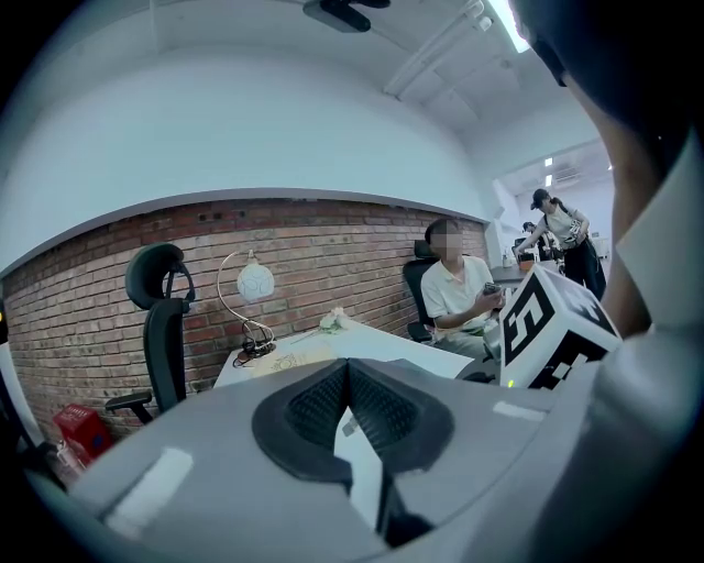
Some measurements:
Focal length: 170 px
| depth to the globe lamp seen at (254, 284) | 52.2 cm |
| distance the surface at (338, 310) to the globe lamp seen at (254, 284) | 39.2 cm |
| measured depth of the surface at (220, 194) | 56.9 cm |
